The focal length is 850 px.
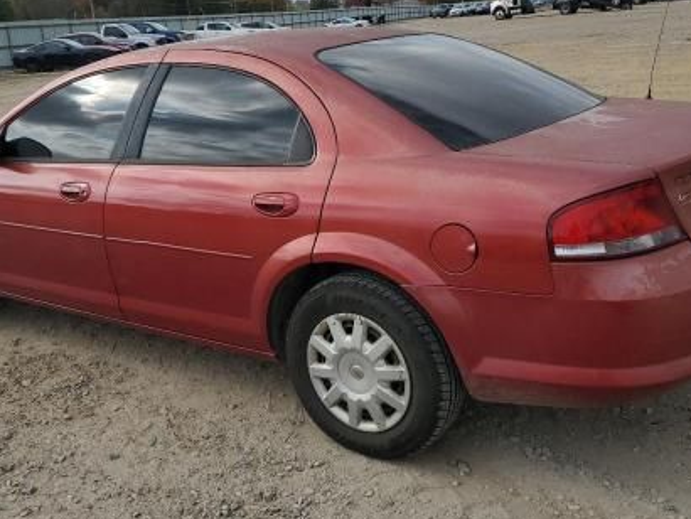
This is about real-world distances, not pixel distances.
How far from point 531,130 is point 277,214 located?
1.01 m

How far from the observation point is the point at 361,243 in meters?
2.98

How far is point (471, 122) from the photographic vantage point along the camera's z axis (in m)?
3.19

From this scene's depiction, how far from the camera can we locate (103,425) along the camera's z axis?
12.0 ft

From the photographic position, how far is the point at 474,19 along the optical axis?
2759 inches

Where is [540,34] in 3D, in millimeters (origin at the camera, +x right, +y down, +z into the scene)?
(7584, -8784, 33379)

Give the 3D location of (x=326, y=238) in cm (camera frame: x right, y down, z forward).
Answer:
(-7, -8, 306)

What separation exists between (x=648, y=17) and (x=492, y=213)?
41416mm

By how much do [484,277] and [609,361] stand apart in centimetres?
46

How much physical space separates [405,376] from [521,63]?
1.84m

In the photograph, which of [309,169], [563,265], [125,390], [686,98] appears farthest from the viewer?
[686,98]

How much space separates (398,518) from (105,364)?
1.99 metres

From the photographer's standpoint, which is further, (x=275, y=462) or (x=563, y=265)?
(x=275, y=462)

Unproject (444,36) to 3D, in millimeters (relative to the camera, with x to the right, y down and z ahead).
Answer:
(495, -1124, 4282)

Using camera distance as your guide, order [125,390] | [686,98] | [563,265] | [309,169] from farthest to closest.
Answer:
[686,98] > [125,390] > [309,169] > [563,265]

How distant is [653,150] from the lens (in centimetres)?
282

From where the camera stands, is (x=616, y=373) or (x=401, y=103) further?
(x=401, y=103)

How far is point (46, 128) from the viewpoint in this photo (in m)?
4.16

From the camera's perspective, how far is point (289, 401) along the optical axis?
378 cm

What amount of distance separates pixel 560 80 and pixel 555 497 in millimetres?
2013

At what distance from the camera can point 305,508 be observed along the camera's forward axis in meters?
2.99

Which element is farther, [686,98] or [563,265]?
[686,98]

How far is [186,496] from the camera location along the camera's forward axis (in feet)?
10.2
